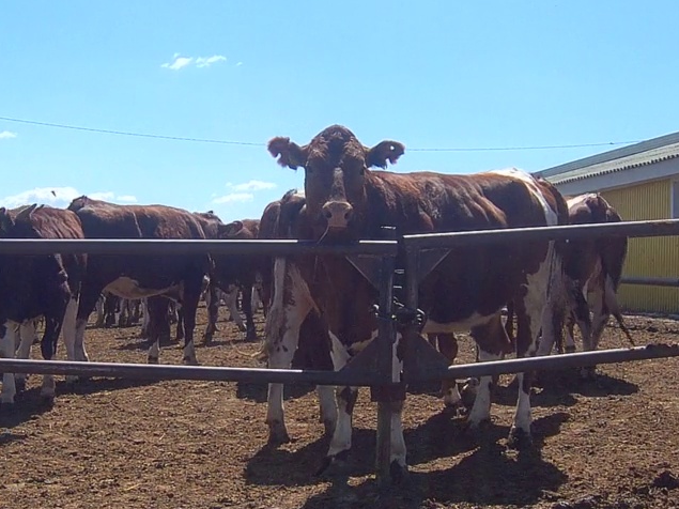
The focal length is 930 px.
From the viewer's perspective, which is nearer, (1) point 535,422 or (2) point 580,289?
(1) point 535,422

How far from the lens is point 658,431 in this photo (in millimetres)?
6729

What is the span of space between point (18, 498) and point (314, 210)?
7.81ft

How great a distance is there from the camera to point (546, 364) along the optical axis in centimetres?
492

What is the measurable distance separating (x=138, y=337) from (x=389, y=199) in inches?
467

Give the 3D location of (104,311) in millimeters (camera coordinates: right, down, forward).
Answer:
(-5495, 1337, 21263)

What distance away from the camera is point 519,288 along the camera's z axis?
6846mm

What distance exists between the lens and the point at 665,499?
4.99 metres

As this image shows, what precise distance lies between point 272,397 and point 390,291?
2.06 metres

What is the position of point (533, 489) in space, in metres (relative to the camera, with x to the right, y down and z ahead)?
(1.06, 1.30, 5.25)

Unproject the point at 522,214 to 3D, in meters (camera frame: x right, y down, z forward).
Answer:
(1.39, -0.31, 7.27)

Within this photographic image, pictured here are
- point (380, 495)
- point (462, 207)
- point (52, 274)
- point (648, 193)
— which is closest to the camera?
point (380, 495)

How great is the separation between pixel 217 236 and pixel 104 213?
3870 millimetres

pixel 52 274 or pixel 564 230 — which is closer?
pixel 564 230

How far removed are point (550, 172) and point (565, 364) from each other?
32.2 meters

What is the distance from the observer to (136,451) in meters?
6.18

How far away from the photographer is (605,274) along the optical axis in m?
11.1

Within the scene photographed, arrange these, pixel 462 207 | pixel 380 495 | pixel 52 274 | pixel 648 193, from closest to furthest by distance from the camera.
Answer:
pixel 380 495
pixel 462 207
pixel 52 274
pixel 648 193

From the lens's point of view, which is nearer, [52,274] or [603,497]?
[603,497]

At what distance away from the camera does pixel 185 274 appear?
1250 centimetres

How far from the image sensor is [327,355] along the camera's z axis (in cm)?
720

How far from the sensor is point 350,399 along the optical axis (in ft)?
19.5

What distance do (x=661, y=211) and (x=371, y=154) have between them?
1918cm
